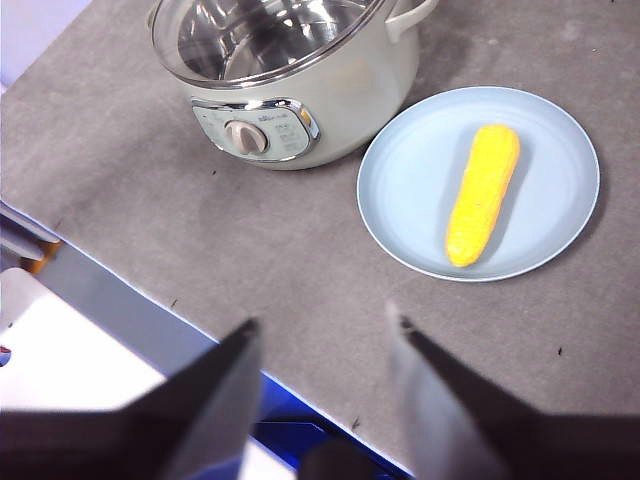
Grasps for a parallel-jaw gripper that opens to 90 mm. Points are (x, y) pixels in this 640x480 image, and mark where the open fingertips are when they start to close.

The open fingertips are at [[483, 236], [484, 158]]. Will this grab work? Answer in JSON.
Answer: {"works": false, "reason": "too_narrow"}

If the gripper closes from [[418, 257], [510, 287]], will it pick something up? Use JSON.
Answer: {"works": false, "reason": "slips"}

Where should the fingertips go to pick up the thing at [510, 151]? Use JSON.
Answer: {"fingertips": [[449, 198], [515, 211]]}

